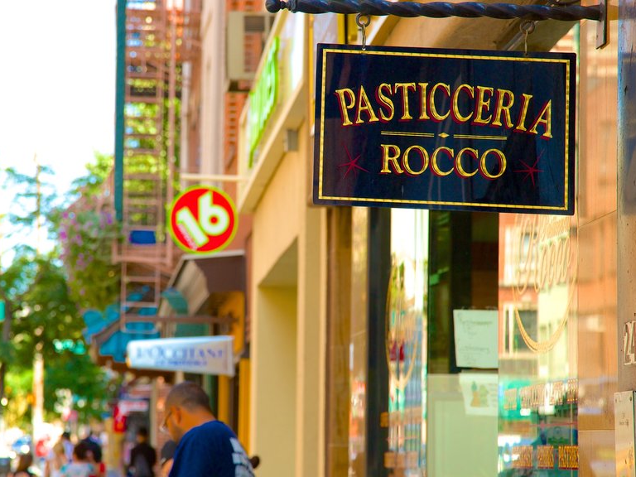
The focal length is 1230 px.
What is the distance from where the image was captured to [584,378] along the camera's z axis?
14.9 feet

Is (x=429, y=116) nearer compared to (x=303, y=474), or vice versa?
(x=429, y=116)

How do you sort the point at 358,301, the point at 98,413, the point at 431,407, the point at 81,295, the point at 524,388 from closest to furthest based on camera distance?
the point at 524,388, the point at 431,407, the point at 358,301, the point at 81,295, the point at 98,413

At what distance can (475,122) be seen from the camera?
4.69 metres

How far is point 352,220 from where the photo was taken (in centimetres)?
931

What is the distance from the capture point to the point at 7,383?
4505 centimetres

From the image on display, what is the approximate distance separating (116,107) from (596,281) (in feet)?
58.7

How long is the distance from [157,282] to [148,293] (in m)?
1.44

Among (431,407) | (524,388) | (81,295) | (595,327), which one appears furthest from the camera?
(81,295)

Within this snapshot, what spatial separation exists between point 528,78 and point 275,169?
8.38 meters

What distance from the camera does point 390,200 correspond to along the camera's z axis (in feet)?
15.4

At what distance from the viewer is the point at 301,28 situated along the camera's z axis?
10523 mm

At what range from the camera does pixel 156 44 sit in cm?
2273

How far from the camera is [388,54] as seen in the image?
15.4ft

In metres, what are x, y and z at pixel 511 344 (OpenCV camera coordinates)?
(0.91, 0.50, 5.81)

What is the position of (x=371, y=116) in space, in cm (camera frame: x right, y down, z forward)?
(20, -46, 470)

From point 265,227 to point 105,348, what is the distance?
1121 cm

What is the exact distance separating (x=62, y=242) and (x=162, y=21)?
5.08 m

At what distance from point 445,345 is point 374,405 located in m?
1.16

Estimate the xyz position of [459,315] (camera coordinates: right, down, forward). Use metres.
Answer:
(0.81, 0.44, 7.06)

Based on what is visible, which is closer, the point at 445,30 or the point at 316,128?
the point at 316,128

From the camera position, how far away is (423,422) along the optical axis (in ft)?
23.2

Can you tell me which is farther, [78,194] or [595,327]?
[78,194]
